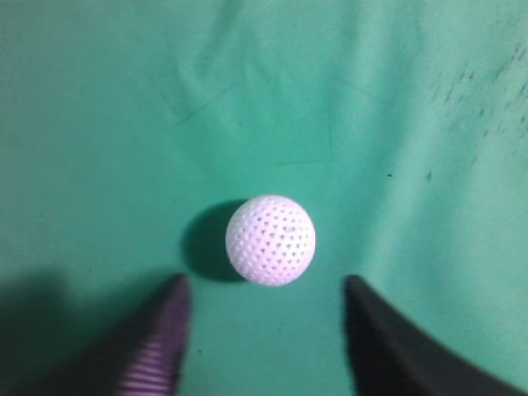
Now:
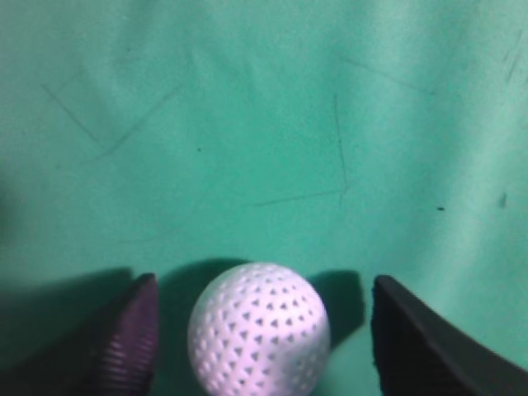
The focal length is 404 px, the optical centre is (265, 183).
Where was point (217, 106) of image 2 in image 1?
[255, 99]
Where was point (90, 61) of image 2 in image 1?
[179, 63]
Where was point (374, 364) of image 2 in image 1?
on the gripper
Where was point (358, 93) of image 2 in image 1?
[343, 99]
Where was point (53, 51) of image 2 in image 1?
[156, 55]
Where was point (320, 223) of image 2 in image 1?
[314, 179]
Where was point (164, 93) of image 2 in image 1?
[223, 88]
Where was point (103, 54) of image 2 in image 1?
[188, 60]
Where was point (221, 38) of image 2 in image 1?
[262, 58]
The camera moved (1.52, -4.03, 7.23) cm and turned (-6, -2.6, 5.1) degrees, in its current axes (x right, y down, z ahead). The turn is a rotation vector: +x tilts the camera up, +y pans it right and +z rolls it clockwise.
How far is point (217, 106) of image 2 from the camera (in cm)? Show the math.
Match in image 1: (255, 99)
Lens distortion: small
Without the rotation = (255, 99) rotated by (6, 2.6, -5.1) degrees = (264, 54)
Disparity in y = 54 - 106 = -52 px
Pixels from centre = 54 - 183 = -129 px
Depth = (focal length × move down - pixels from centre × move ahead) / disparity = (404 × (-4.03) - (-129) × 7.23) / (-52) = (-1628.12 - (-932.67)) / (-52) = -695.45 / (-52) = 13.4 cm
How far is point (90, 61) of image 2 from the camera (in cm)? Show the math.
Match in image 1: (179, 63)
Lens distortion: small
Without the rotation = (179, 63) rotated by (6, 2.6, -5.1) degrees = (183, 24)
Disparity in x = 183 - 90 = 93 px
Pixels from centre = 183 - 265 = -82 px
Depth = (focal length × move right - pixels from centre × move ahead) / disparity = (404 × 1.52 - (-82) × 7.23) / 93 = (614.08 - (-592.86)) / 93 = 1206.94 / 93 = 13.0 cm
